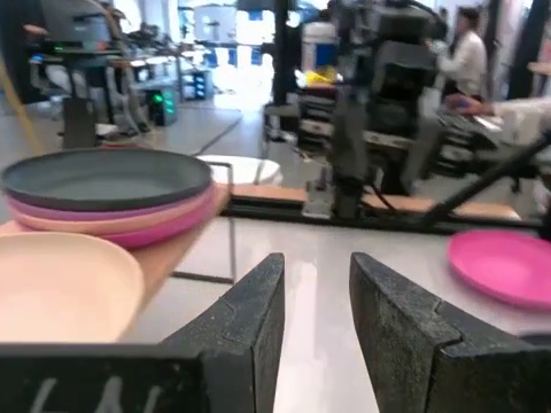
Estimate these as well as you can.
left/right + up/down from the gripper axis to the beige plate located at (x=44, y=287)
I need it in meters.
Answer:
Go 0.197 meters left and 0.100 meters down.
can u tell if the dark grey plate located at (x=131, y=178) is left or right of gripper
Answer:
Left, I think.
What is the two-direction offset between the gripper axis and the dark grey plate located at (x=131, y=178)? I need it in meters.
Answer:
Go 0.181 meters left and 0.053 meters down.
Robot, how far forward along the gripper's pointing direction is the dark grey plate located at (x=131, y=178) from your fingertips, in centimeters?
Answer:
30.6 centimeters forward.
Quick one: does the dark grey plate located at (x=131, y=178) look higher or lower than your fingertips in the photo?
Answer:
The dark grey plate located at (x=131, y=178) is higher in the photo.
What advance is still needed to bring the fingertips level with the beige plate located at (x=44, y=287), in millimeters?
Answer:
That'd be 152 millimeters.
